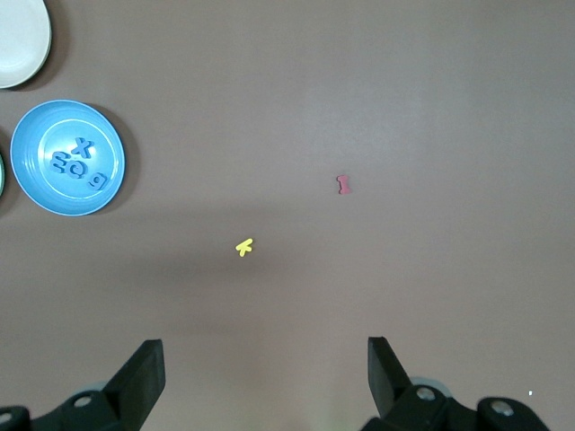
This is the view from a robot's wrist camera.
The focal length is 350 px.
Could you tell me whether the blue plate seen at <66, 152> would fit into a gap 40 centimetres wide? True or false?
True
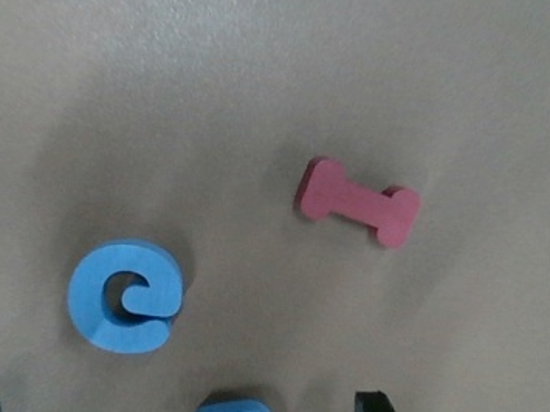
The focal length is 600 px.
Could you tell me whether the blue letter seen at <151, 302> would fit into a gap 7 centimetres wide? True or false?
True
